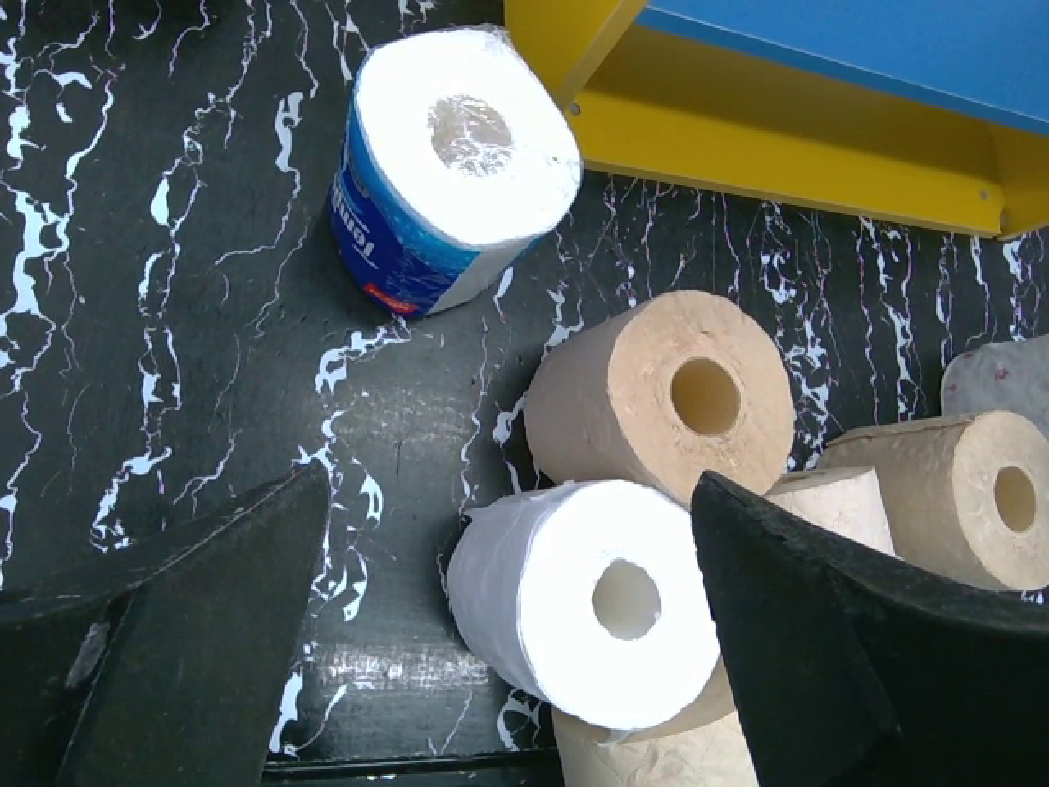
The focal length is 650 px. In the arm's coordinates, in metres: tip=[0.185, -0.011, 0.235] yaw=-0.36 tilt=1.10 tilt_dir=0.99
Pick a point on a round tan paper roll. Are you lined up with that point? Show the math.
Round tan paper roll: pixel (672, 392)
Spot straight below the gripper: (349, 501)
Offset right in the image ≈ 0.149 m
Offset up in the image ≈ 0.056 m
Image right, in the arm's axes = (cos(yaw), sin(yaw)) = (cos(-0.36), sin(-0.36)) = (0.936, -0.352)
Image up, in the arm's axes = (-sin(yaw), cos(yaw)) = (0.352, 0.936)
Move = offset right × image right + offset up × image up = 0.149 × (0.936, -0.352) + 0.056 × (0.352, 0.936) = (0.159, 0.000) m
Goal = tip + move = (0.185, -0.011) + (0.159, 0.000) = (0.344, -0.011) m
Distance to move = √(0.159² + 0.000²) = 0.159 m
Lined up (within 0.02 m)? 0.159 ≥ 0.02, so no
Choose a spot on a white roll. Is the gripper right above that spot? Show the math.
White roll: pixel (577, 594)
Spot straight below the gripper: (349, 501)
Offset right in the image ≈ 0.084 m
Offset up in the image ≈ -0.041 m
Image right, in the arm's axes = (cos(yaw), sin(yaw)) = (cos(-0.36), sin(-0.36)) = (0.936, -0.352)
Image up, in the arm's axes = (-sin(yaw), cos(yaw)) = (0.352, 0.936)
Move = offset right × image right + offset up × image up = 0.084 × (0.936, -0.352) + (-0.041) × (0.352, 0.936) = (0.064, -0.068) m
Goal = tip + move = (0.185, -0.011) + (0.064, -0.068) = (0.249, -0.079) m
Distance to move = √(0.064² + (-0.068)²) = 0.093 m
Lined up (within 0.02 m)? 0.093 ≥ 0.02, so no
